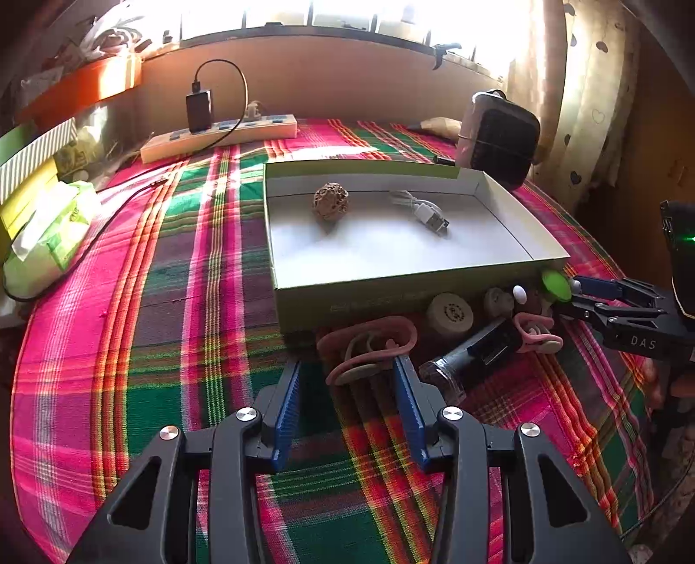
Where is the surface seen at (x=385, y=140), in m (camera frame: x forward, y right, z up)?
(0.397, 0.064, 0.262)

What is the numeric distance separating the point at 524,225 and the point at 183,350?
302mm

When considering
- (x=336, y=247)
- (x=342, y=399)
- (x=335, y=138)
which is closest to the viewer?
(x=342, y=399)

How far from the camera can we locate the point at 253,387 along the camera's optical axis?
11.9 centimetres

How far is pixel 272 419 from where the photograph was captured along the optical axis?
0.249 ft

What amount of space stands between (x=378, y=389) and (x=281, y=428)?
0.063m

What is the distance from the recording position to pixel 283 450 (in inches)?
2.83

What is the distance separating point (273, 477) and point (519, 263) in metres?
0.186

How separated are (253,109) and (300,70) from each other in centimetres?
19.7

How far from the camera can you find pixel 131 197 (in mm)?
216

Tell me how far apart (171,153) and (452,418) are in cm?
45.0

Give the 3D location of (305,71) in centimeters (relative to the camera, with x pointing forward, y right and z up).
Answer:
(41.1, -8.8, 47.0)

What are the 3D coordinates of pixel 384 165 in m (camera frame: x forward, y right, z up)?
(0.230, 0.034, 0.122)

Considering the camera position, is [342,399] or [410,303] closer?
[342,399]

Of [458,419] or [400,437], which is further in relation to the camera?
[400,437]

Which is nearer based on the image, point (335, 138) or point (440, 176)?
point (440, 176)

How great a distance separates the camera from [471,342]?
0.411ft

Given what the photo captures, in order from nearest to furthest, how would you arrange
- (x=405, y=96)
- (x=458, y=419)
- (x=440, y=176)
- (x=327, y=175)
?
(x=458, y=419), (x=327, y=175), (x=440, y=176), (x=405, y=96)

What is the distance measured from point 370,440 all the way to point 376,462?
1.1cm

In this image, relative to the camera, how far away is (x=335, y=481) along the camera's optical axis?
95 millimetres

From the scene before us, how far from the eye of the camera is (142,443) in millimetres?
87

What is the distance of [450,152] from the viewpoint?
1.363ft

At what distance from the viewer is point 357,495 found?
0.092 m
